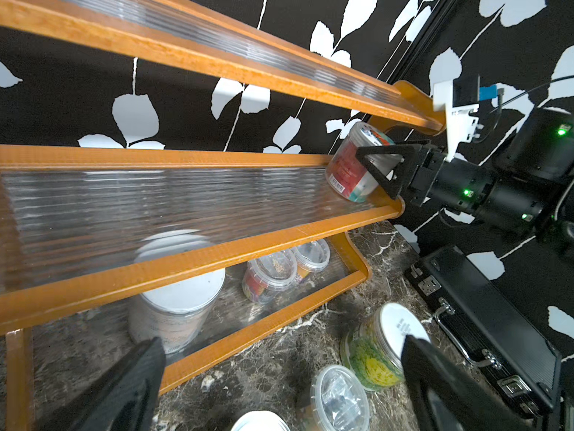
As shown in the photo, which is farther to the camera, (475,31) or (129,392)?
(475,31)

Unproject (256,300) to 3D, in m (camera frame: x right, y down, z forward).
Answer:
(-0.045, 0.113, 0.357)

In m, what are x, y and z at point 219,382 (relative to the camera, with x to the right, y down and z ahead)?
(-0.079, 0.184, 0.295)

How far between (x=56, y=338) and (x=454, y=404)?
1.131 feet

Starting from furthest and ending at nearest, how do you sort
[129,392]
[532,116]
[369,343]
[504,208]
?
[369,343] → [504,208] → [532,116] → [129,392]

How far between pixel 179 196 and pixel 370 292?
0.412 meters

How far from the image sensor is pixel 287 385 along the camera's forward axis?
32.6 cm

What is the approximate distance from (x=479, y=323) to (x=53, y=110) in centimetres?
81.4

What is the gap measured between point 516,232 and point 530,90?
1.463ft

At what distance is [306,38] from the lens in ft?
1.644

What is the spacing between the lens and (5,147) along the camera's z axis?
18.8 centimetres

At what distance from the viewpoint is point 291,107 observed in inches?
24.19

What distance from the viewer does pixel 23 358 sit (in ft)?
0.673

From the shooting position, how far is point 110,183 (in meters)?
0.218

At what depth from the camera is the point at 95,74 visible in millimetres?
361

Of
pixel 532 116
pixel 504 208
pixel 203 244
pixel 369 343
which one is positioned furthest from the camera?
pixel 369 343

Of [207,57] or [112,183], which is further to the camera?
[112,183]

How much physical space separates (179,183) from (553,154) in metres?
0.378

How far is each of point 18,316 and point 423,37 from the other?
0.888 m

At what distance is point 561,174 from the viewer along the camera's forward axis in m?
0.253

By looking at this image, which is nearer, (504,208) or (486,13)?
(504,208)

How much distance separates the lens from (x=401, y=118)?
0.278 metres

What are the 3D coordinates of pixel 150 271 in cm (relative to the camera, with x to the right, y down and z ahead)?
(-9.9, 3.8, 17.9)
